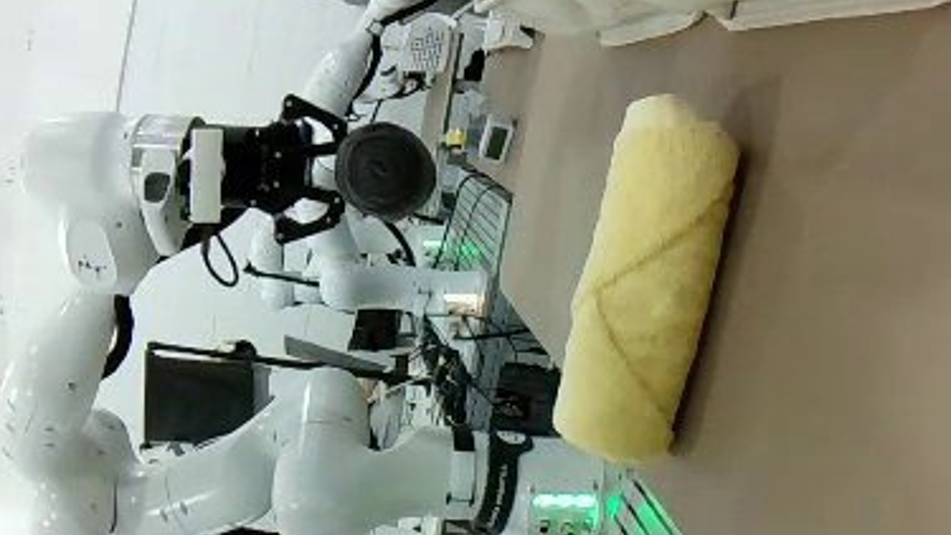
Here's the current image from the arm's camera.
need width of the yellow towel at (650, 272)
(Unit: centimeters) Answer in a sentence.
The yellow towel at (650, 272) measures 8.3 cm across.

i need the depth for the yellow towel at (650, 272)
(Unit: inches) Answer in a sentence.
The z-distance from the camera to the yellow towel at (650, 272) is 21.5 in.

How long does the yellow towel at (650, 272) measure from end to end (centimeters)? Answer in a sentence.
The longest visible dimension of the yellow towel at (650, 272) is 22.7 cm.

